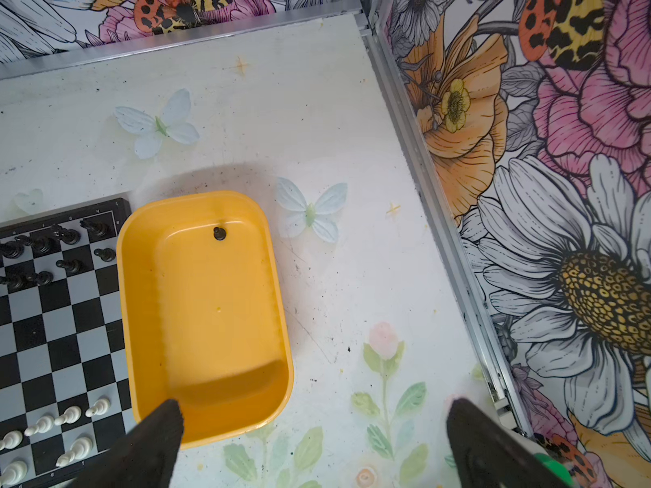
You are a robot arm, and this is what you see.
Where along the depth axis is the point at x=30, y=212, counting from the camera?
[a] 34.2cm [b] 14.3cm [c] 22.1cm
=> [a]
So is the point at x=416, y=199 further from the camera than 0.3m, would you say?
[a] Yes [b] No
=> [a]
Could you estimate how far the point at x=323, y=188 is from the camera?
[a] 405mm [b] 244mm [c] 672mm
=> [a]
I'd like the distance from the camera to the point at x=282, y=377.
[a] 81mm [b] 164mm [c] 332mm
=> [c]
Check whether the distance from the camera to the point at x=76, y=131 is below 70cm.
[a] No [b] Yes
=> [b]
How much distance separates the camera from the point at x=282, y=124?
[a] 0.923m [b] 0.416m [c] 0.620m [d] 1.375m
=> [b]
